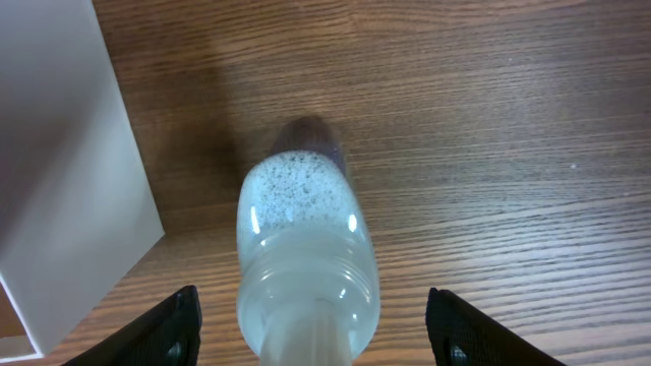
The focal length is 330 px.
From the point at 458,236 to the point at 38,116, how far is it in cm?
23.6

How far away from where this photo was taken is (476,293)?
238 millimetres

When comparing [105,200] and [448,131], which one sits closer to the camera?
[105,200]

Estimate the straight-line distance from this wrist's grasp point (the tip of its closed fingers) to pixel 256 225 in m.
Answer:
0.031

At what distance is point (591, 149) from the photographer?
0.206 metres

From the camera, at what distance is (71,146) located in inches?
5.94

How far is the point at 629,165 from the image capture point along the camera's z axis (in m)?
0.209

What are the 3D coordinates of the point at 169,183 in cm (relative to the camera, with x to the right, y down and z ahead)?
(-9.8, 0.1, 21.0)

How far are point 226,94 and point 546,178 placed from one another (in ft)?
0.682

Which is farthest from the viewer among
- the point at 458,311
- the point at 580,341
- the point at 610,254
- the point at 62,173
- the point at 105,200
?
the point at 580,341

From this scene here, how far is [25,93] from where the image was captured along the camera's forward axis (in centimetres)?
13.0

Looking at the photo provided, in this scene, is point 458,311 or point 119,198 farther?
point 119,198

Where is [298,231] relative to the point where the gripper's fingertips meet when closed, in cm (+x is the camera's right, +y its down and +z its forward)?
(-0.7, -2.0, 0.4)

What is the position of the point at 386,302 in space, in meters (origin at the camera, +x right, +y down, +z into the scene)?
(0.046, 0.088, 0.239)

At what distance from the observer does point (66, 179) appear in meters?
0.146

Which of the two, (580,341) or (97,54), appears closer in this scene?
(97,54)

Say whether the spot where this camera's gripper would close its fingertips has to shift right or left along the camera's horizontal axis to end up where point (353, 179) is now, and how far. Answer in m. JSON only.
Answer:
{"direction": "right", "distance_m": 0.020}

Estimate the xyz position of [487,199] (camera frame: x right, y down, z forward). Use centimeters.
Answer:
(10.8, 1.2, 21.5)

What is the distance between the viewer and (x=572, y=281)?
235 millimetres

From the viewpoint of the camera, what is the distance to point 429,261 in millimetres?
229

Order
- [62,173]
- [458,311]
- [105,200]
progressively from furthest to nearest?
[105,200] > [62,173] > [458,311]

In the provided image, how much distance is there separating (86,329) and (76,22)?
21.2cm

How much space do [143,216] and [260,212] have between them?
13.6 centimetres

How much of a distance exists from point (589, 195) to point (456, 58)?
13.0 cm

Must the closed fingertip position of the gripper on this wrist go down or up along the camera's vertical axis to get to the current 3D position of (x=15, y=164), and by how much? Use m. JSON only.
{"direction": "up", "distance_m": 0.041}

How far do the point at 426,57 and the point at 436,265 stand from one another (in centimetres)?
13.8

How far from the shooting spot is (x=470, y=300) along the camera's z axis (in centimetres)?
23.9
